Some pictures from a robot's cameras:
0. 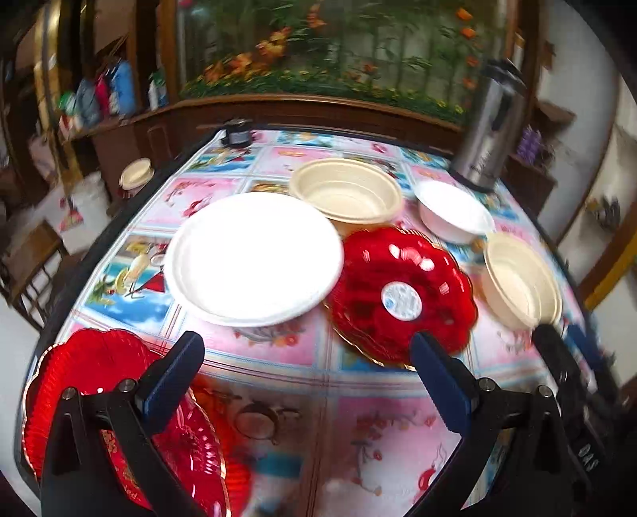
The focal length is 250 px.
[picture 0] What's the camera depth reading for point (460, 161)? 42.4cm
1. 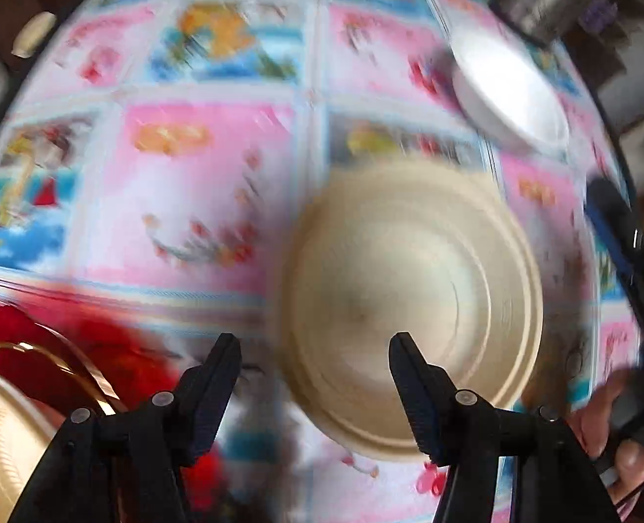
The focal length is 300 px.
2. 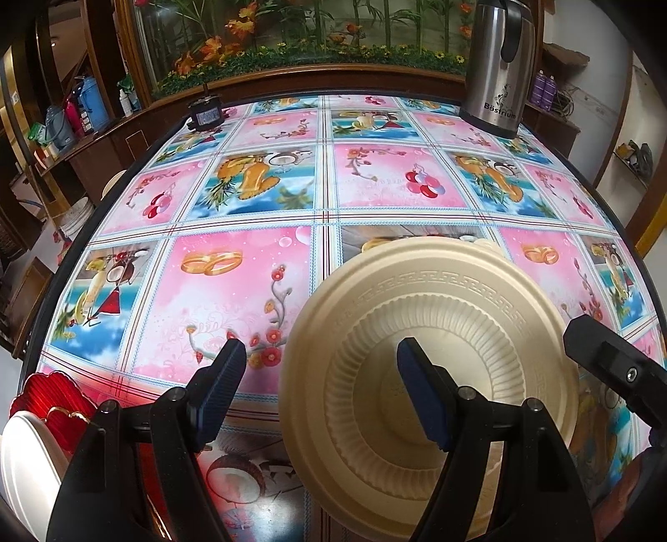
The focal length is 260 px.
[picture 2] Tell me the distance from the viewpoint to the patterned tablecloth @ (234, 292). 16.9cm
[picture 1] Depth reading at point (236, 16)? 19.5cm
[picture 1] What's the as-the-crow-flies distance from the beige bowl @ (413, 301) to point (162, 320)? 14.0cm
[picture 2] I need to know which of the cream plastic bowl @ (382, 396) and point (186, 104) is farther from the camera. point (186, 104)
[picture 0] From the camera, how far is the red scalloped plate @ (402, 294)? 23.5cm
